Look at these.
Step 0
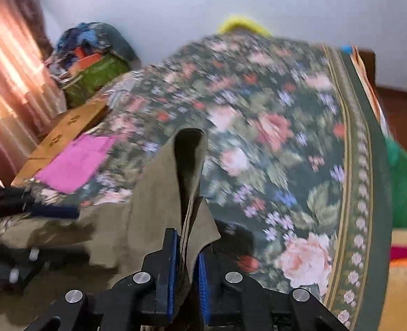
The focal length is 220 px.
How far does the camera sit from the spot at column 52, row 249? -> 0.130 meters.
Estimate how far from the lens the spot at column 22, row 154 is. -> 1.270 meters.
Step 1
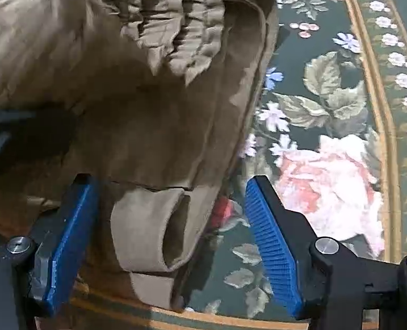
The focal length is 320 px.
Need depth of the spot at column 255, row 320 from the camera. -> 0.104 meters.
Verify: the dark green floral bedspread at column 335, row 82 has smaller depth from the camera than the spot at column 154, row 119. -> No.
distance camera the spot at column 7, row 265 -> 0.066 meters.
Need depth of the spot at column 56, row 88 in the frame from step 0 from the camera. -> 1.501 meters.
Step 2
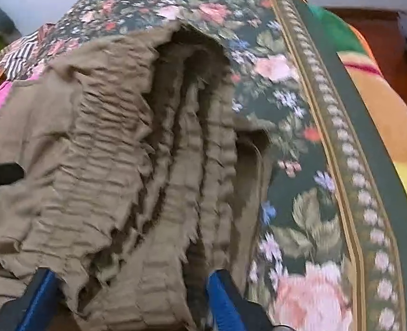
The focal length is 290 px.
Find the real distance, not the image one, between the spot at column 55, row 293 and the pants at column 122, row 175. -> 0.063 meters.
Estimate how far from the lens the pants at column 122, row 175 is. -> 0.134 meters.
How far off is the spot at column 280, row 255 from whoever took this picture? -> 0.161 meters.
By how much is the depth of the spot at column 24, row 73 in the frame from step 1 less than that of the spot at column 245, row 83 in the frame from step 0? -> 0.294 meters.
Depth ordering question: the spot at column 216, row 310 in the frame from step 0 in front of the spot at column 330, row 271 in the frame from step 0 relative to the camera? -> Yes.
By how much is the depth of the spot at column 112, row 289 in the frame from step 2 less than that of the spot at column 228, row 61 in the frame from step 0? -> 0.406 meters.
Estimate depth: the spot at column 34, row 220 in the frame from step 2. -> 0.124 meters.
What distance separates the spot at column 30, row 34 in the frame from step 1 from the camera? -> 0.081 meters.
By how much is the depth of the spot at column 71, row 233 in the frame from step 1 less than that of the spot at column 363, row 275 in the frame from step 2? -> 0.067 meters.
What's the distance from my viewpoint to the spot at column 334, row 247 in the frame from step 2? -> 0.168 meters.
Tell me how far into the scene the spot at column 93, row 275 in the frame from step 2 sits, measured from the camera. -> 0.108 meters.
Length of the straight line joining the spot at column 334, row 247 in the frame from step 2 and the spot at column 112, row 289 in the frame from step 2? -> 0.136 meters.
